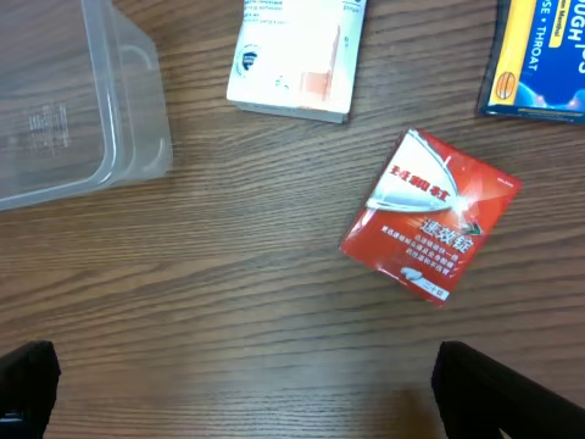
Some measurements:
If I pad the canvas so the red packet seen at (x=443, y=195) ends up centred, which side needs no padding, right or left?
Left
Suppose a fan blew on the red packet seen at (x=443, y=195) from the side that faces the centre of the picture. Which way would it get pushed, right or left?
Right
